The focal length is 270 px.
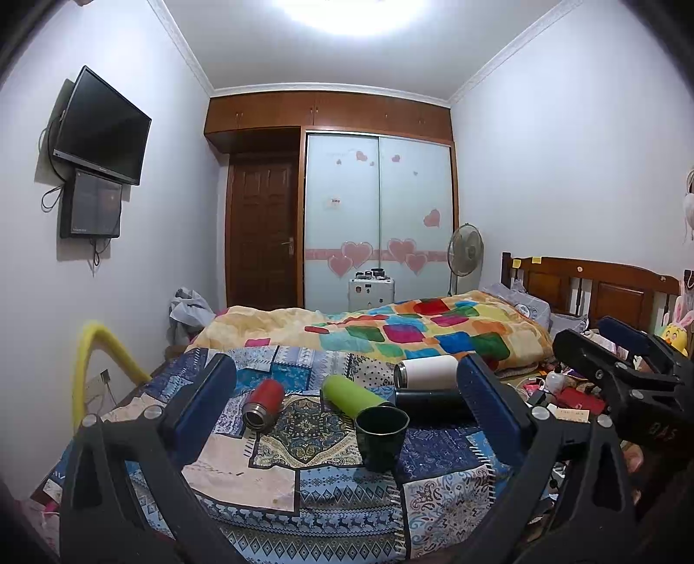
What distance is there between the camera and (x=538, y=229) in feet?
4.567

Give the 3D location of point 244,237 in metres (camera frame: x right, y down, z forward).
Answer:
(-1.168, -0.480, 2.848)

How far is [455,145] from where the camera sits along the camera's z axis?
2379 mm

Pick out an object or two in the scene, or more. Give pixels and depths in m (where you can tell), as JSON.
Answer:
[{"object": "fan", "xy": [466, 251], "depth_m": 1.982}, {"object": "colourful quilt", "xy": [412, 334], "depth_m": 1.059}, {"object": "dark green cup", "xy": [381, 436], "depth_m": 0.287}, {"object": "patchwork cloth", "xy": [302, 489], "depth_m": 0.267}, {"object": "wooden headboard", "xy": [598, 285]}, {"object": "yellow padded rail", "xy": [81, 362]}]

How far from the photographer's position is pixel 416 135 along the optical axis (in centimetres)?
233.7

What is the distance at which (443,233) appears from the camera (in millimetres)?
2486

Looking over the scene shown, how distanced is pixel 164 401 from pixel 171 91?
206.1 cm

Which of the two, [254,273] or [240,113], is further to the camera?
[254,273]

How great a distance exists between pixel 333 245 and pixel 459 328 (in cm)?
154.3

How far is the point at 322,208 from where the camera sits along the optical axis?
7.727ft

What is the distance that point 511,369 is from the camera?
2.962 feet

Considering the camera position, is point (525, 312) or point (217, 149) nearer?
point (525, 312)

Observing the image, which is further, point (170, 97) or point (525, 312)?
point (170, 97)

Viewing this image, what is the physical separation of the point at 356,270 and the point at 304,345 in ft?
5.397

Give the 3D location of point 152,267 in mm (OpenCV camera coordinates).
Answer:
(-1320, -83, 1451)

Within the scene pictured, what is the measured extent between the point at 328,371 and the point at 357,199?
1911 millimetres

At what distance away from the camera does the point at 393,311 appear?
1384 millimetres

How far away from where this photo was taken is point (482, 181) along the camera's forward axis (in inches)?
78.49
